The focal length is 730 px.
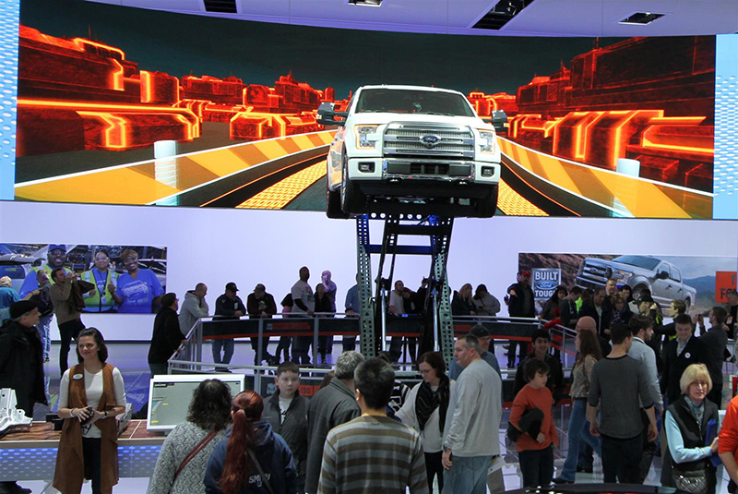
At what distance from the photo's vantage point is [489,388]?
16.9 ft

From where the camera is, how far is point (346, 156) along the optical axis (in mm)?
7836

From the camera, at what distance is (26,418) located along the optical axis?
562 cm

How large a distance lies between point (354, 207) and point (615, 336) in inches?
123

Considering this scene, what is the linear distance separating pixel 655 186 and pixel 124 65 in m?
12.3

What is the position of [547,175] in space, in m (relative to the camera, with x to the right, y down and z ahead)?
(4.18, -1.66, 17.05)

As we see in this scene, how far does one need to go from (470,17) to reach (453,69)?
1.66 meters

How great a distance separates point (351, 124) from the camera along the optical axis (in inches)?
314

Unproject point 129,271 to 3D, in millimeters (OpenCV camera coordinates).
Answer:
(-5174, 518, 15734)

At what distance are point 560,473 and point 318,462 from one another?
3.77 meters

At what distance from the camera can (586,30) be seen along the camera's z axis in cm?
1889

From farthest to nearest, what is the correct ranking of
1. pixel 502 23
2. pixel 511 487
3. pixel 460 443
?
pixel 502 23
pixel 511 487
pixel 460 443

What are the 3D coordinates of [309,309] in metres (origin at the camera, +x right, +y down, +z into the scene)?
(-1.09, 1.14, 13.28)

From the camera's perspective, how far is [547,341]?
7.27m

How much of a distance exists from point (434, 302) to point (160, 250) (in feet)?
27.6

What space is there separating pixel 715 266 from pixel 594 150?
150 inches

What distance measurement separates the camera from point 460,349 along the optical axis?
5336 mm

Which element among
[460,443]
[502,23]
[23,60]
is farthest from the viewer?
[502,23]

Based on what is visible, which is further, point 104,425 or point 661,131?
point 661,131

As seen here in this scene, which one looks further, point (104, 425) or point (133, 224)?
point (133, 224)

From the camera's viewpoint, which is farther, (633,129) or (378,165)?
(633,129)

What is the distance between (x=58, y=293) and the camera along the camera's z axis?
35.3ft

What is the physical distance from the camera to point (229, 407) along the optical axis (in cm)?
381
